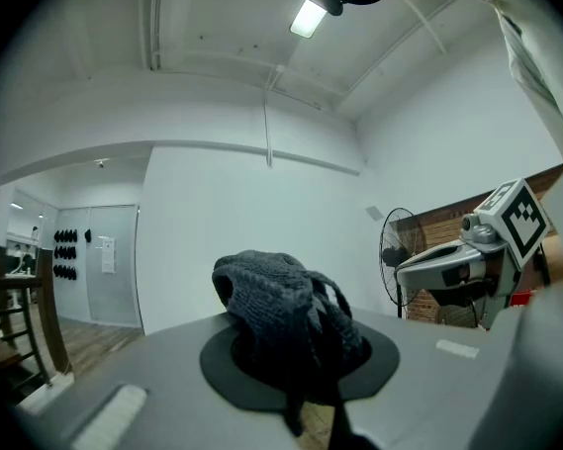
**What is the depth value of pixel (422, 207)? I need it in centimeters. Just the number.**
120

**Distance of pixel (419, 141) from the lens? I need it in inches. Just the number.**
47

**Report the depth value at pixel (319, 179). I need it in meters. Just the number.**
1.53

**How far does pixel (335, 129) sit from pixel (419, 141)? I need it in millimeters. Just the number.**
1093

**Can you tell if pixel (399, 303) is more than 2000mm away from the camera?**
No.

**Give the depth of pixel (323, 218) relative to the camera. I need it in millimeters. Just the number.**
1420

